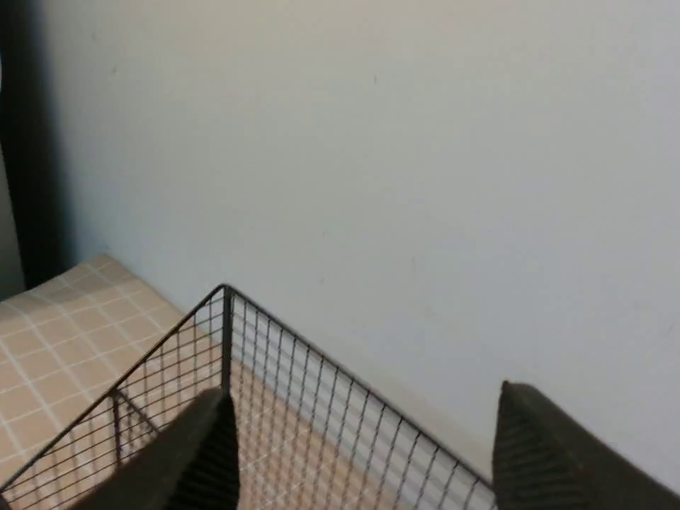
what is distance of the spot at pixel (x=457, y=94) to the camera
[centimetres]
Roughly 44.5 centimetres.
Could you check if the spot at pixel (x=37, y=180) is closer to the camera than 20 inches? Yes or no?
no
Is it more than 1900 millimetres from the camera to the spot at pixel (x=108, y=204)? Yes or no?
no
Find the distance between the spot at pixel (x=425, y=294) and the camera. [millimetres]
532 millimetres, roughly.
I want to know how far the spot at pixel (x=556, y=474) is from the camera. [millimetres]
The depth is 88 millimetres.
